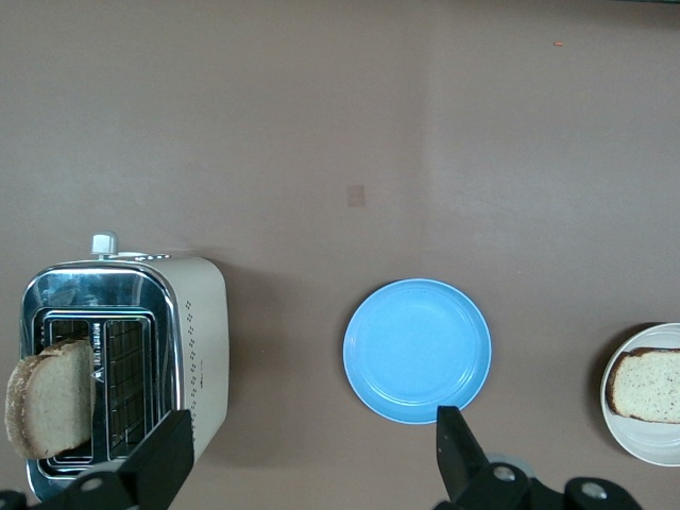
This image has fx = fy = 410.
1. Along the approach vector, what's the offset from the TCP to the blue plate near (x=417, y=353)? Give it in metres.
0.397 m along the approach axis.
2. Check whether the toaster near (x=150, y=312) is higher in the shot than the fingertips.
Yes.
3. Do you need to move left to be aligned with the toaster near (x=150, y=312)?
yes
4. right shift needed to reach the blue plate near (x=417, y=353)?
yes
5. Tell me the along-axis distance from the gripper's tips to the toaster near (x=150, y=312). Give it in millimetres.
Around 225 mm forward.
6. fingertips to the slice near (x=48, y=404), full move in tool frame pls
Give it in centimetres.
Move the gripper 25.7 cm left, 8.6 cm down and 19.7 cm forward.
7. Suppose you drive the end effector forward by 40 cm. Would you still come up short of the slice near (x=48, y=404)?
no
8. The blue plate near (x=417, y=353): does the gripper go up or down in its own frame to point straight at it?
You'd move down.
